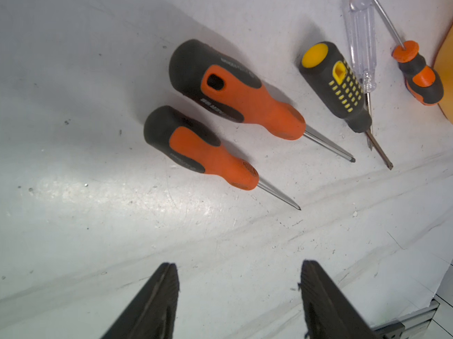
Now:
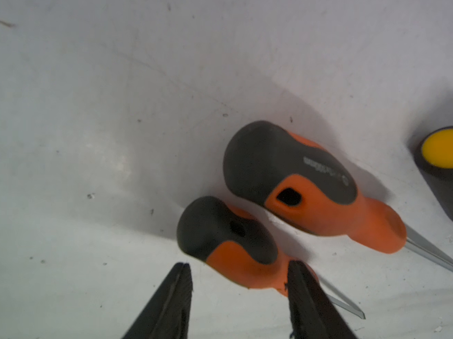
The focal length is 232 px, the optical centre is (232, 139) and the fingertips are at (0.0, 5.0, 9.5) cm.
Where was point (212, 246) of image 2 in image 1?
[170, 131]
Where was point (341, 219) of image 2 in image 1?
[253, 99]
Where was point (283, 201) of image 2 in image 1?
[212, 86]
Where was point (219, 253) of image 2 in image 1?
[176, 135]
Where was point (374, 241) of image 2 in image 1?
[282, 126]
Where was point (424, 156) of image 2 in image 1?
[303, 64]
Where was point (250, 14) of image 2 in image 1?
out of view
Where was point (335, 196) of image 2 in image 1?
[245, 81]
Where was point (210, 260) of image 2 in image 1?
[170, 143]
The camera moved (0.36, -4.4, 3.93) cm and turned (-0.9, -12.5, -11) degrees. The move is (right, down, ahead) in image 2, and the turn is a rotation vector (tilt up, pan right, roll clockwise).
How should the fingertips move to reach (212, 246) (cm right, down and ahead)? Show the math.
Match in image 1: (170, 131)
Lens distortion: small
Without the rotation = (170, 131) rotated by (0.9, 12.5, 11) degrees = (225, 121)
Shift in y = 121 - 246 = -125 px
Pixels from centre = 121 - 139 = -18 px
Depth = (focal length * move down - pixels from centre * move ahead) / shift = (232 * (-4.4) - (-18) * 3.93) / (-125) = (-1020.8 - (-70.74)) / (-125) = -950.06 / (-125) = 7.6 cm
Right of the camera ≈ -0.7 cm
Down from the camera ≈ 3.3 cm
From the fingertips = (right, down, depth) - fingertips = (-0.7, 3.3, 7.6) - (0.0, 5.0, 9.5) = (-0.7, -1.7, -1.9) cm
Would closing now pinch that exact spot? no
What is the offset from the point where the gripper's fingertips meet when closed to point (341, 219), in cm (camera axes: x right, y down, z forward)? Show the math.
Match in image 1: (253, 99)
Lens distortion: small, but non-square pixels can throw off triangulation
Estimated depth ≈ 8.4 cm
Right of the camera ≈ 3.9 cm
Down from the camera ≈ 2.7 cm
From the fingertips = (right, down, depth) - fingertips = (3.9, 2.7, 8.4) - (0.0, 5.0, 9.5) = (3.9, -2.3, -1.1) cm
Would closing now pinch that exact spot? no
